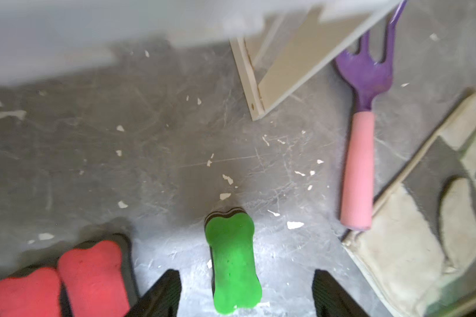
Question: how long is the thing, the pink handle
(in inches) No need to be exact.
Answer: Physically, the pink handle is about 4 inches in length.

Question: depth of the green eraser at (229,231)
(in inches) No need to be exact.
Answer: The camera sees the green eraser at (229,231) at a depth of 6 inches.

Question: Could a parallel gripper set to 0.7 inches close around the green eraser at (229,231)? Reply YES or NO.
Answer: NO

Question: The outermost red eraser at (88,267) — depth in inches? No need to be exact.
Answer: The outermost red eraser at (88,267) sits 5 inches from the camera.

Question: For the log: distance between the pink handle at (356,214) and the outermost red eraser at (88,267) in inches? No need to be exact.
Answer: Between the pink handle at (356,214) and the outermost red eraser at (88,267), the distance is 8 inches.

